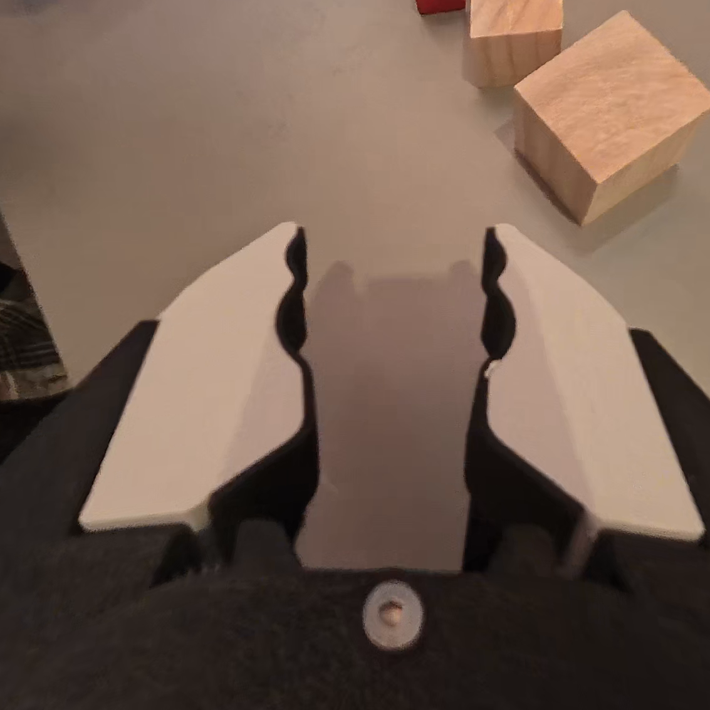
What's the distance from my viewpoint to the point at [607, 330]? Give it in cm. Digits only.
8.8
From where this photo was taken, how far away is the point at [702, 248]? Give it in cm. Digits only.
19.5
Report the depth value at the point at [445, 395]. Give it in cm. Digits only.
22.6
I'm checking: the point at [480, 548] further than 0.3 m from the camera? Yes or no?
No.
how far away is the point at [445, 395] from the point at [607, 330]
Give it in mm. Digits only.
139
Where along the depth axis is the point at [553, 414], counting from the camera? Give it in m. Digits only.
0.076
